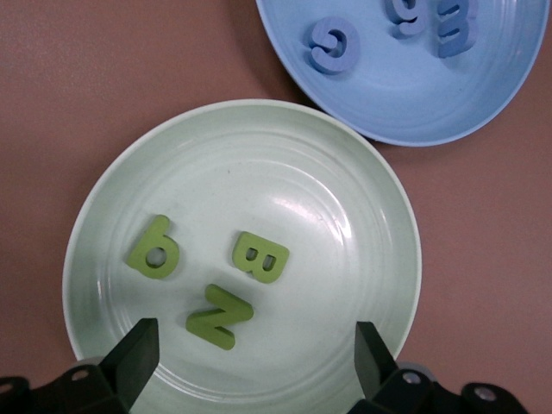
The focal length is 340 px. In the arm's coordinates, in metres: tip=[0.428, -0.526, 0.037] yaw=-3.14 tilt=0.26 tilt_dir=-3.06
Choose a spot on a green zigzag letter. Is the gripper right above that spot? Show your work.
Green zigzag letter: at (205, 325)
Where the gripper would land: (246, 314)
Error right in the image ≈ -0.024 m
Error up in the image ≈ -0.005 m
Image right, in the arm's axes = (cos(yaw), sin(yaw)) = (cos(-3.14), sin(-3.14)) = (-1.000, -0.002)
Image up, in the arm's axes = (-sin(yaw), cos(yaw)) = (0.002, -1.000)
Move = error right × image right + error up × image up = -0.024 × (-1.000, -0.002) + (-0.005) × (0.002, -1.000) = (0.024, 0.005) m
Goal = tip + move = (0.428, -0.526) + (0.024, 0.005) = (0.452, -0.521) m
Length of the move = √(0.024² + 0.005²) = 0.025 m
Lined up (within 0.02 m)? 0.025 ≥ 0.02, so no
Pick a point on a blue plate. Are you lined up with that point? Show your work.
Blue plate: at (403, 95)
Where the gripper would land: (246, 314)
Error right in the image ≈ 0.107 m
Error up in the image ≈ 0.133 m
Image right, in the arm's axes = (cos(yaw), sin(yaw)) = (cos(-3.14), sin(-3.14)) = (-1.000, -0.002)
Image up, in the arm's axes = (-sin(yaw), cos(yaw)) = (0.002, -1.000)
Move = error right × image right + error up × image up = 0.107 × (-1.000, -0.002) + 0.133 × (0.002, -1.000) = (-0.107, -0.133) m
Goal = tip + move = (0.428, -0.526) + (-0.107, -0.133) = (0.321, -0.659) m
Length of the move = √((-0.107)² + (-0.133)²) = 0.171 m
Lined up (within 0.02 m)? 0.171 ≥ 0.02, so no
